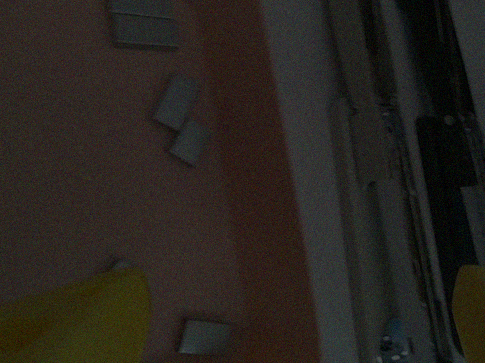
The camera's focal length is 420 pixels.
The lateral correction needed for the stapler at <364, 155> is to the right.
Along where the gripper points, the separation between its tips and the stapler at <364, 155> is 123 mm.
